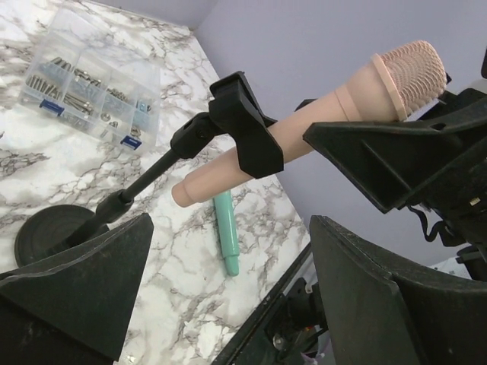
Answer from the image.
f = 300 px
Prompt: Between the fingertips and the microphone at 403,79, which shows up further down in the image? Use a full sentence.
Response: In the image, the fingertips appear further down.

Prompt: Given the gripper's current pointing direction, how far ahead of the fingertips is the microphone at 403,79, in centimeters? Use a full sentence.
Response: The approach depth from the fingertips to the microphone at 403,79 is about 8.5 cm.

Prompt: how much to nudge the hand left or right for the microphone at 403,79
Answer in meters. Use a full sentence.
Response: For the fingers to line up with the microphone at 403,79, the hand should shift 0.103 m right.

